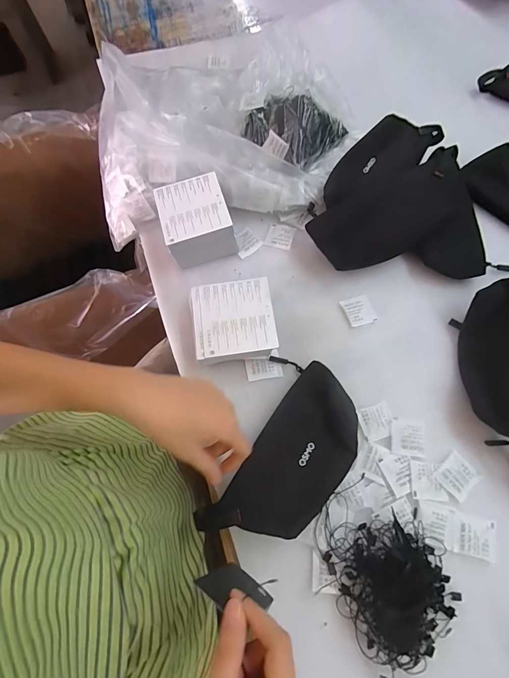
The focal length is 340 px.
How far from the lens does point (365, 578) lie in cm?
34.1

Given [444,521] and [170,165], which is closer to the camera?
[444,521]

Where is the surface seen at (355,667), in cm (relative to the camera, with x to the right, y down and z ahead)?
(9.5, 30.7, 32.2)

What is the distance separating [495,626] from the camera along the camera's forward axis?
33.4cm

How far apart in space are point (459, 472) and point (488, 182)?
0.417 meters

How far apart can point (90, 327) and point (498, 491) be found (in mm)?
767

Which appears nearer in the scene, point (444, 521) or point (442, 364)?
point (444, 521)

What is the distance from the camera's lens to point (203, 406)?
308mm

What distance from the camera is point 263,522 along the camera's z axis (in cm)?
34.2

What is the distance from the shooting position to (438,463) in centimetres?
38.6

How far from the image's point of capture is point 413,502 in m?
0.373

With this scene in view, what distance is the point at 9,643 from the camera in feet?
0.657

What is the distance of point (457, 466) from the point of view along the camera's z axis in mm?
385

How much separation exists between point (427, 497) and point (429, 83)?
0.796 metres

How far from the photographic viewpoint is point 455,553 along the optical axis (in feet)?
1.172

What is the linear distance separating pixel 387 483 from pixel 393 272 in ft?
0.875

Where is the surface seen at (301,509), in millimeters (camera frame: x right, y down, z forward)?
(48, 172, 349)

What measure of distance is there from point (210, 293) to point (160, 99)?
0.347 metres

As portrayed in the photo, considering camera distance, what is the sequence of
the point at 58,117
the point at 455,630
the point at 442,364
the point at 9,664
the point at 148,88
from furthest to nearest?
the point at 58,117, the point at 148,88, the point at 442,364, the point at 455,630, the point at 9,664

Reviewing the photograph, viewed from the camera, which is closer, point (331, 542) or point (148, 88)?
point (331, 542)

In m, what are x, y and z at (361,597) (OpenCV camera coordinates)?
(0.104, 0.252, 0.335)

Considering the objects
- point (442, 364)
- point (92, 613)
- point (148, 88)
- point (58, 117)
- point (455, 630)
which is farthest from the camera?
point (58, 117)

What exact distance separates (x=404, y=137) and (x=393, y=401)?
37.0 centimetres
